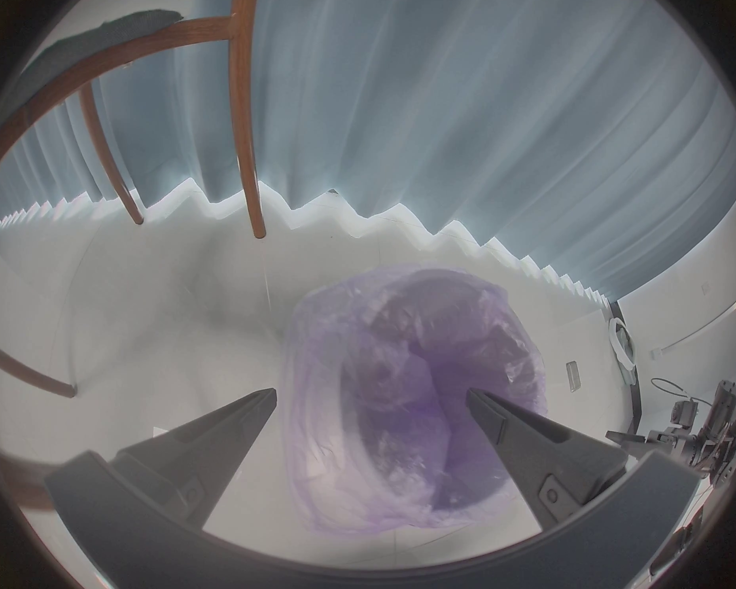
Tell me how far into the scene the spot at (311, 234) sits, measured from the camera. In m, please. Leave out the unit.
0.480

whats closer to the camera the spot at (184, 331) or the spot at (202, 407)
spot at (202, 407)

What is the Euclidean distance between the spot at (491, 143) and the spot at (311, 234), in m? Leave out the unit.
0.455

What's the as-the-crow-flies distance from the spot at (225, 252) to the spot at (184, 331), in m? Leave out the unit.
0.189

